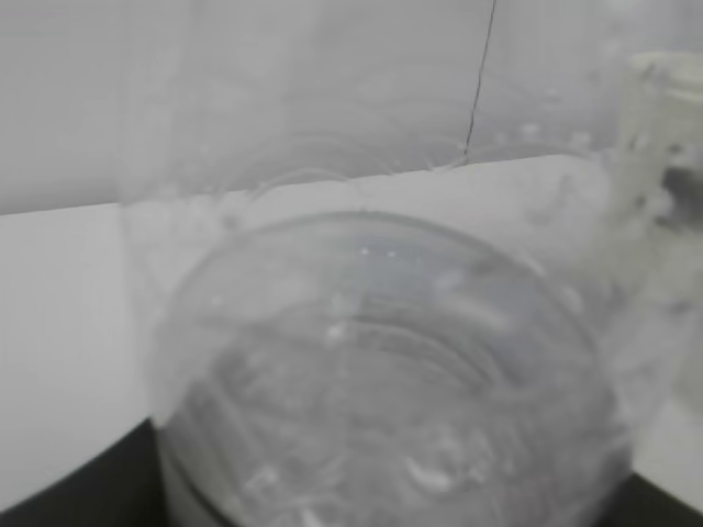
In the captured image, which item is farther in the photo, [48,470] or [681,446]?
[681,446]

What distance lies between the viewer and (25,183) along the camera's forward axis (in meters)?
0.388

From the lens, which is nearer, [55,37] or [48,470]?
[48,470]

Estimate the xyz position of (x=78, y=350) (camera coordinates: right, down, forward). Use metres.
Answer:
(-0.123, 0.046, 0.243)

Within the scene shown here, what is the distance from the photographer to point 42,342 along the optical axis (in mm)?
244

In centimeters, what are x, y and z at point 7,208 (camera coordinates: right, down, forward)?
(-24.9, -2.9, 39.0)

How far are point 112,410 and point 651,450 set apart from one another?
0.243 meters

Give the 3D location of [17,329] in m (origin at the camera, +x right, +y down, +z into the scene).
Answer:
(-0.153, 0.037, 0.246)

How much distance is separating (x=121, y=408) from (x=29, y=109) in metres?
0.257

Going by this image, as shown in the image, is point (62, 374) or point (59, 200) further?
point (59, 200)

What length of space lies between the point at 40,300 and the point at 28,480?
10.9 centimetres

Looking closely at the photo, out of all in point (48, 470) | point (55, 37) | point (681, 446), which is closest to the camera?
point (48, 470)

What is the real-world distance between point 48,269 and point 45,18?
0.178m

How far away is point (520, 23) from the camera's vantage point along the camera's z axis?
56.3 centimetres

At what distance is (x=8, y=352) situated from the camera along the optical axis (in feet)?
0.764

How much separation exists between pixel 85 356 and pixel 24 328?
0.111 ft

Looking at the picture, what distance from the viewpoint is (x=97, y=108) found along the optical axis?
0.399 metres

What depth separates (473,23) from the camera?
1.803 ft

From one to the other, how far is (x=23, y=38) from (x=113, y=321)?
0.712 ft

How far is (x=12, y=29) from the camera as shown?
0.349 meters

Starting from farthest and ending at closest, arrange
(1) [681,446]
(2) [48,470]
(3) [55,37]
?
(3) [55,37]
(1) [681,446]
(2) [48,470]

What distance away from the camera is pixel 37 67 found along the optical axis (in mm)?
366

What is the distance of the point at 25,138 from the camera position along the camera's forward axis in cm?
37.7
